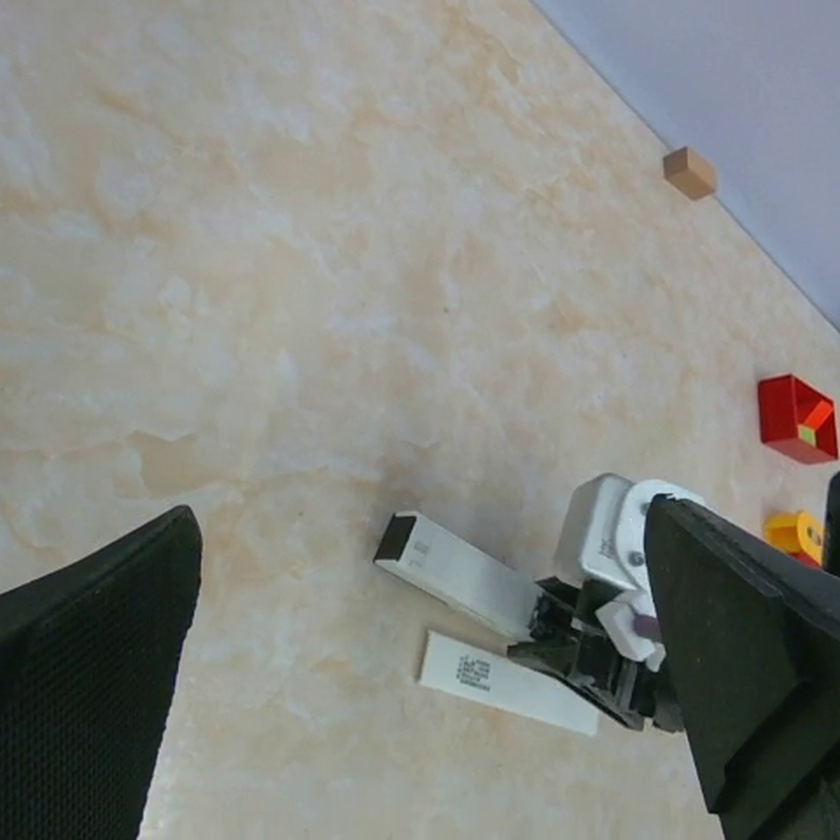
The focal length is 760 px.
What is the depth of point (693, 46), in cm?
64.1
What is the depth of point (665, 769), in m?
0.52
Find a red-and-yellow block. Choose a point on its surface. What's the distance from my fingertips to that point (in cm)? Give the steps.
Where the fingertips would meet: pixel (434, 518), depth ≈ 14.9 cm
Red-and-yellow block: pixel (795, 410), depth ≈ 70.3 cm
Ahead = object depth - fingertip depth = 70.3 - 14.9 = 55.4 cm
Right of the fingertips ≈ 33.7 cm
Down from the fingertips ≈ -2.8 cm
Total distance = √(ahead² + right² + down²) = √(55.4² + 33.7² + (-2.8)²) = 64.9 cm
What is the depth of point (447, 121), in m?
0.50
